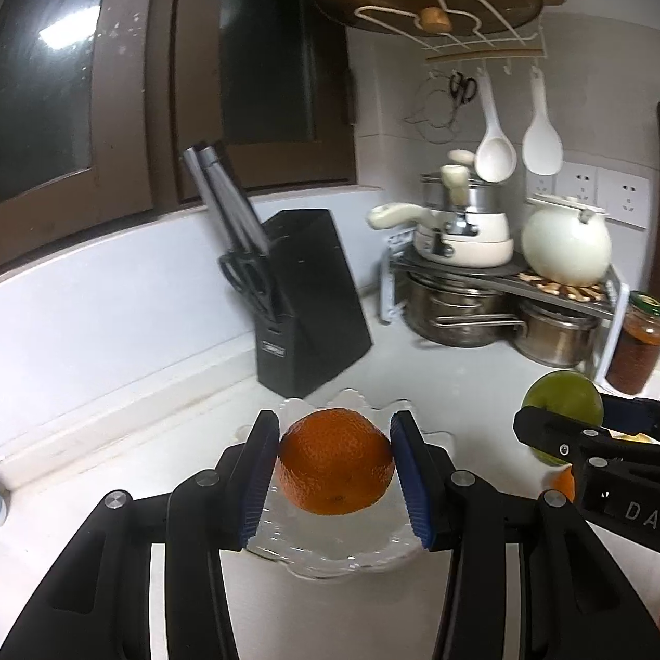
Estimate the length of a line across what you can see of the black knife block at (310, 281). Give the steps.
Real size ≈ 23.0 cm
Edges: (308, 209), (315, 389)
Size in pixels = √((315 - 308)² + (389 - 209)²) = 180 px
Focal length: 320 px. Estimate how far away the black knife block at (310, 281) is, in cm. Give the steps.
Depth = focal length × real size / size in pixels = 320 × 23.0 / 180 = 40.9 cm
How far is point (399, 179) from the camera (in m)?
0.56
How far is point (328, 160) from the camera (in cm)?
52.9
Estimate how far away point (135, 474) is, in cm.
29.3
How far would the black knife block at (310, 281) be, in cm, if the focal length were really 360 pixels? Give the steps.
Depth = focal length × real size / size in pixels = 360 × 23.0 / 180 = 46.0 cm
